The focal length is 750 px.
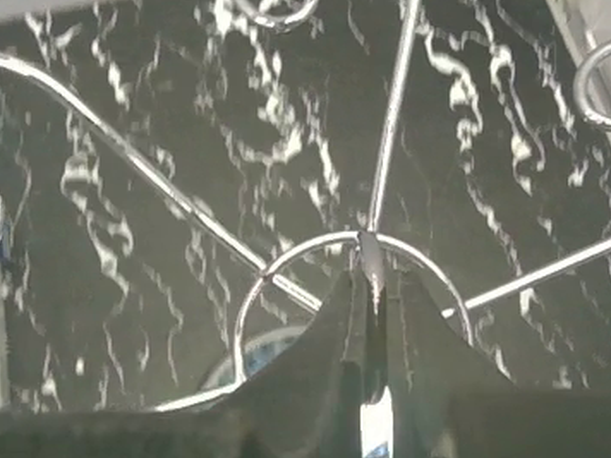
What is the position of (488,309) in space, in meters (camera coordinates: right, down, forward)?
(0.128, 0.056, 0.512)

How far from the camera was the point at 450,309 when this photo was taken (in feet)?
1.674

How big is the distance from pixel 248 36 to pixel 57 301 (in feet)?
0.756

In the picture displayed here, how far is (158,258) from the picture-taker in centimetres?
51.2

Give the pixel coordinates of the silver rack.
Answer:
(399,81)

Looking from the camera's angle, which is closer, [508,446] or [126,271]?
[508,446]

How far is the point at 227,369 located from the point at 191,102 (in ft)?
0.627

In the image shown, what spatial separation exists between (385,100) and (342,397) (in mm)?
484

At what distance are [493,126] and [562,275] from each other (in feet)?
0.403

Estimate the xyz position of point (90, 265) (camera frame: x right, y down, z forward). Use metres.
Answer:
(-0.140, 0.023, 0.508)

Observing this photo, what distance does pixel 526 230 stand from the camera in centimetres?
52.9

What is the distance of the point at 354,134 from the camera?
54.3 cm

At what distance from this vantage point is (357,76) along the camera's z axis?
55.6 cm

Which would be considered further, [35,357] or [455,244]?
[455,244]

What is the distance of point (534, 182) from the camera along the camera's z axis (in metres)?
0.539

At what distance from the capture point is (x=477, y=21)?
1.884 feet

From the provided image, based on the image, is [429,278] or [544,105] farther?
[544,105]

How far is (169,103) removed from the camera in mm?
543
